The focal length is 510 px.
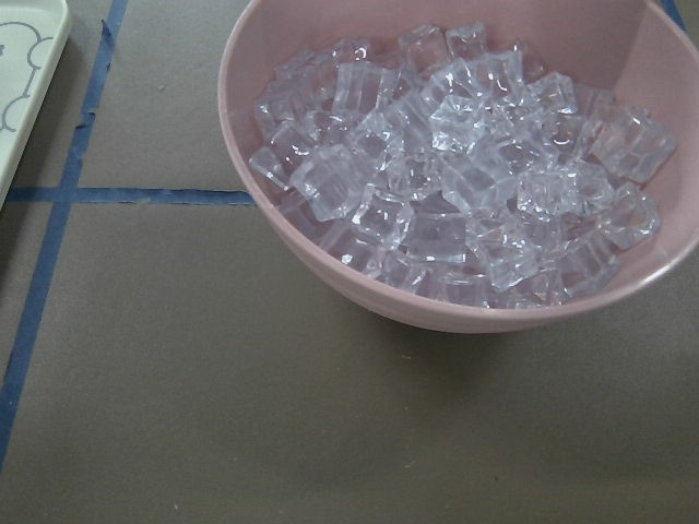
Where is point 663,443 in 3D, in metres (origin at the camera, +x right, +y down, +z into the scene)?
(0.148, 0.085, 0.239)

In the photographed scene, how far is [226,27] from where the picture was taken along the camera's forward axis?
344mm

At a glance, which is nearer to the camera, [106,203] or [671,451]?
[671,451]

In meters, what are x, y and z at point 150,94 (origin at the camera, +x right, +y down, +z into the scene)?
(-0.125, -0.106, 0.317)

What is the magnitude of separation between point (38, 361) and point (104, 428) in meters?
0.048

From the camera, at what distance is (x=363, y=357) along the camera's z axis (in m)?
0.251

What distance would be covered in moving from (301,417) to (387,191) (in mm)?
112

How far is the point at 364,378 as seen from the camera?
0.810 ft

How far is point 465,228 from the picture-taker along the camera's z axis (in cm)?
21.6

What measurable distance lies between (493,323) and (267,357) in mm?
120

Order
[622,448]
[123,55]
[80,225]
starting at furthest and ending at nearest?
[123,55] > [80,225] > [622,448]

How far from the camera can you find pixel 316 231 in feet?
0.685

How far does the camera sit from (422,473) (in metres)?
0.230

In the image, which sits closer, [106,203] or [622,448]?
[622,448]

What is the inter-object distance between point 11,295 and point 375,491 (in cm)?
20.4

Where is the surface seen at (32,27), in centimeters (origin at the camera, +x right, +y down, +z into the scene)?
(-21.1, -15.7, 33.4)

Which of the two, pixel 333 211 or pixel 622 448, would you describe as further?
pixel 622 448

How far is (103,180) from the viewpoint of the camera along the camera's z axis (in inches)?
11.35

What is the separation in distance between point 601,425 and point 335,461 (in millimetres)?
127

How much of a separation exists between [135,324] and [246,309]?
5.5cm

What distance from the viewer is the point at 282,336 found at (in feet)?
0.833

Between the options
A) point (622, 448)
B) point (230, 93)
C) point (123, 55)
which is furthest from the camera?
point (123, 55)

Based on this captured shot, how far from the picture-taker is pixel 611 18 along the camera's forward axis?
0.240 metres
